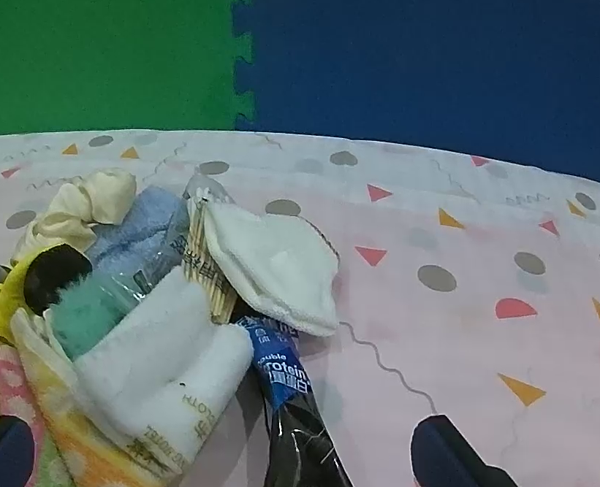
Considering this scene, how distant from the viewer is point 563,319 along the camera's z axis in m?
0.306

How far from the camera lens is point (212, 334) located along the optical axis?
20.7 cm

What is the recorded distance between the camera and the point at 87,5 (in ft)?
1.525

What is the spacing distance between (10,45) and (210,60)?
0.293 metres

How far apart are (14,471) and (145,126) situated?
53.0 centimetres

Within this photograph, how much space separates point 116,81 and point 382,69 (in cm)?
32.9

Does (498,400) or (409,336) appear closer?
(498,400)

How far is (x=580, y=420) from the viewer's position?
0.757 ft

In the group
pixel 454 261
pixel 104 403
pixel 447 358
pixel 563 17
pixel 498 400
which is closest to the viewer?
pixel 104 403

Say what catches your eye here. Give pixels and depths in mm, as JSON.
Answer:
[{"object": "cream scrunchie", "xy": [87, 206], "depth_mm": 247}, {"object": "blue cloth", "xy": [138, 224], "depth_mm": 271}, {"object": "dotted pastel towel", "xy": [80, 472], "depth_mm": 158}, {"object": "patterned tablecloth", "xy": [555, 377], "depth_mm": 258}, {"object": "black-and-blue tube", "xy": [299, 450], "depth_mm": 177}, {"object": "white cloth", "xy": [167, 370], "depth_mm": 179}]

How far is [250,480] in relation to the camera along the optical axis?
0.194 m

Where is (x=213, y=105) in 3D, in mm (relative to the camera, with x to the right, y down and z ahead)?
(-103, -174, 539)

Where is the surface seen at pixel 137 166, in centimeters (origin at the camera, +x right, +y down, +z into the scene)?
(-17.1, -8.5, 45.6)

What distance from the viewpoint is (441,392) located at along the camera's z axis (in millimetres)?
246

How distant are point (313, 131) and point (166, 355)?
41.4 cm

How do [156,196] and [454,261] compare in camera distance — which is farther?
[454,261]

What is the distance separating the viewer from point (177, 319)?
0.192 meters

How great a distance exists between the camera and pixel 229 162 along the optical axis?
1.534ft
